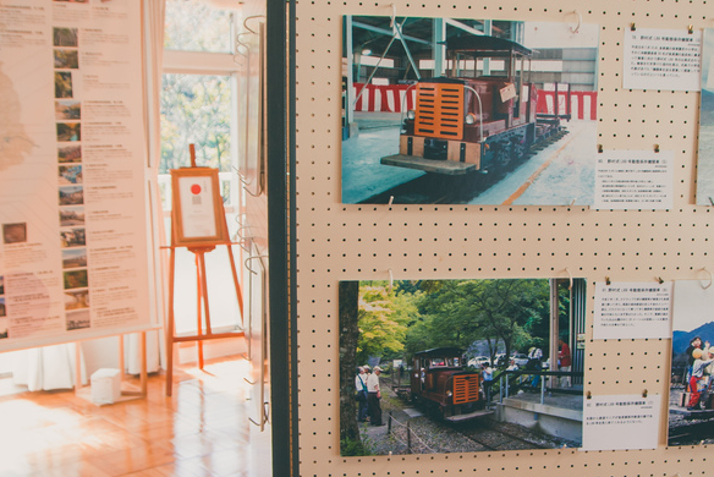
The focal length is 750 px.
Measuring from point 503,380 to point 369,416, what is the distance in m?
0.23

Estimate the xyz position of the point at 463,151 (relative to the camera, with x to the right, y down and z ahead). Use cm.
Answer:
(17, -14, 119)

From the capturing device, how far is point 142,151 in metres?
3.65

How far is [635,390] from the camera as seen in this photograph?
126 cm

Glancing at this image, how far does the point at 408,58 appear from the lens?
3.92ft

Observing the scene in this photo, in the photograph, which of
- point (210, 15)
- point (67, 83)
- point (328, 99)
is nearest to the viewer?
point (328, 99)

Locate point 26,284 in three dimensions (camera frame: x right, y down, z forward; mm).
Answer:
(-1413, 202, 3416)

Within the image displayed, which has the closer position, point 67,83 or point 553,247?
point 553,247

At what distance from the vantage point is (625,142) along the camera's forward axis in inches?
48.4

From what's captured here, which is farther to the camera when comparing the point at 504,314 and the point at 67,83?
the point at 67,83

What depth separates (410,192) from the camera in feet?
3.97

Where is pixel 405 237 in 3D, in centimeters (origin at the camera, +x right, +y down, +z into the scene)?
(8, 0, 122)

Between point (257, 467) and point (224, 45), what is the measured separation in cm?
422

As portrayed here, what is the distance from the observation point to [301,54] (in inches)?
47.0

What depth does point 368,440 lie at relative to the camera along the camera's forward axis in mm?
1241

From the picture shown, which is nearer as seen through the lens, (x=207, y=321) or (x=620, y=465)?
(x=620, y=465)

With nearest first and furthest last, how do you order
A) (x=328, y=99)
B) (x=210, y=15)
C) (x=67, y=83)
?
(x=328, y=99) → (x=67, y=83) → (x=210, y=15)

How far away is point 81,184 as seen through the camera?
3.52 meters

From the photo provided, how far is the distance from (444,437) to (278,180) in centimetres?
50

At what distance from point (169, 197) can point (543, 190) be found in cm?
456

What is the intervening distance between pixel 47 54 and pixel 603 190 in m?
2.85

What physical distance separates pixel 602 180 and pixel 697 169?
17 cm

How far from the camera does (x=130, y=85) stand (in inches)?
140
